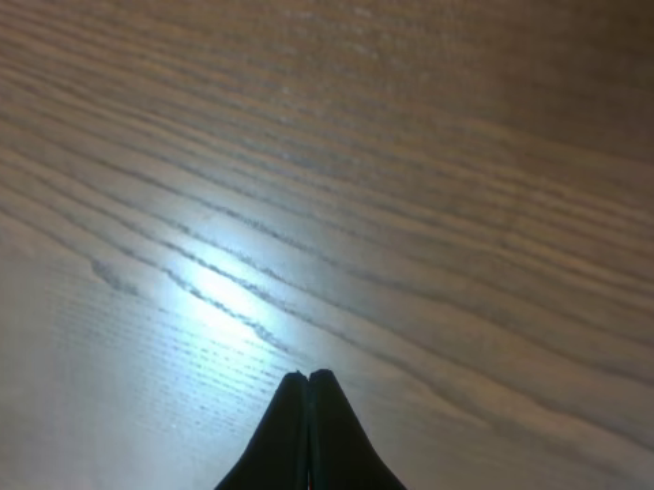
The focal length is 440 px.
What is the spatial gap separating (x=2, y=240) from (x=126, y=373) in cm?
9.8

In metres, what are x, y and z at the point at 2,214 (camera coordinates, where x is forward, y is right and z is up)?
(0.220, -0.170, 0.016)

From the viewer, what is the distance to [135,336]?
22.8cm

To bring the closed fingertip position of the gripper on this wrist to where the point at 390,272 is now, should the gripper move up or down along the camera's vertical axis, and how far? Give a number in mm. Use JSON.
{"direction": "up", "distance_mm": 22}

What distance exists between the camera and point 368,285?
196 mm

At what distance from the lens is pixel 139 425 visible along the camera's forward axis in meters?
0.247

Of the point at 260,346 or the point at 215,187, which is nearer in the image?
the point at 215,187

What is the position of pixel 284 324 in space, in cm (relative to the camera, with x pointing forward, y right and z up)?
(20.9, -2.1, -3.8)

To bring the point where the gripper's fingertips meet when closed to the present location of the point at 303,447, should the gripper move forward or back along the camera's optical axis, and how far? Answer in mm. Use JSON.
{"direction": "back", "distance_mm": 21}

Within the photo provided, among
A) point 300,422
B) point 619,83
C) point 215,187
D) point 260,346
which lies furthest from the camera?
point 260,346

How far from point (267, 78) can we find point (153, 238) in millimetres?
93

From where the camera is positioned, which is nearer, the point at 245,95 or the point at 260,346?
the point at 245,95

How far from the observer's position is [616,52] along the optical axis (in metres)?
0.154

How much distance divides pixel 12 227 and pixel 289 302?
0.500ft

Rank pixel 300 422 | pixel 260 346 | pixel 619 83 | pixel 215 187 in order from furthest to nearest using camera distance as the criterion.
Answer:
pixel 260 346, pixel 215 187, pixel 619 83, pixel 300 422

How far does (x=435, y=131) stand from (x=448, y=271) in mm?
58

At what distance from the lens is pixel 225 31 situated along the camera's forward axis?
0.174m

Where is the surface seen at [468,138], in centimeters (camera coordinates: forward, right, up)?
(17.0, 5.3, 4.1)

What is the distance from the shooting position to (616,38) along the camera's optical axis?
153mm

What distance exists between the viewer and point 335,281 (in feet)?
0.649

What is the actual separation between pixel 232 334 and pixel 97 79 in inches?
5.22

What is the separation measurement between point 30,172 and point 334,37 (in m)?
0.161

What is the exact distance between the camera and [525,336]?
19.0cm

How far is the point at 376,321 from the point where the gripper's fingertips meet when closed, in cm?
10.9

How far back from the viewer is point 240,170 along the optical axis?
19.0cm

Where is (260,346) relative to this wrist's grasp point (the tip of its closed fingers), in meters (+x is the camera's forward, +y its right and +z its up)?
(0.121, -0.027, -0.015)
